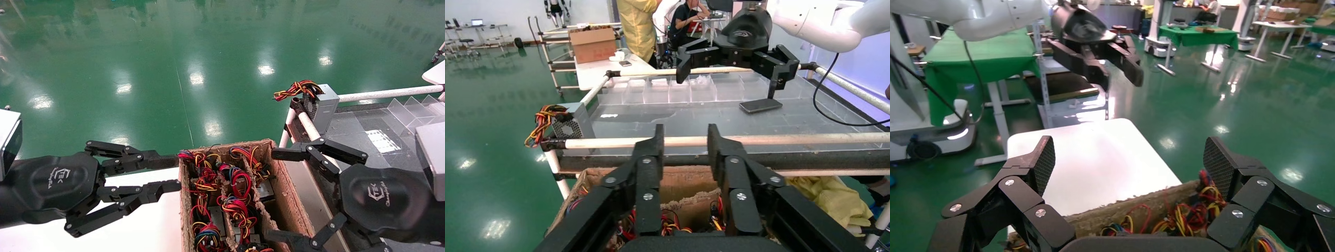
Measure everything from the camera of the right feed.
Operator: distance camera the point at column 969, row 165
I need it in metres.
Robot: 1.697 m
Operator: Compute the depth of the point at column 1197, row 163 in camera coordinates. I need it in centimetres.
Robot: 192.6 cm
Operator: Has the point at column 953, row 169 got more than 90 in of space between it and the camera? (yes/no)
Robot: no
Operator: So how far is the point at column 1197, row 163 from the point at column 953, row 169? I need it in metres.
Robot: 1.903 m
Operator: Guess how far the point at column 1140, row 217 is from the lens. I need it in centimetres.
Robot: 41.2 cm
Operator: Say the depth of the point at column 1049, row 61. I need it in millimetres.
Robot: 1536 mm
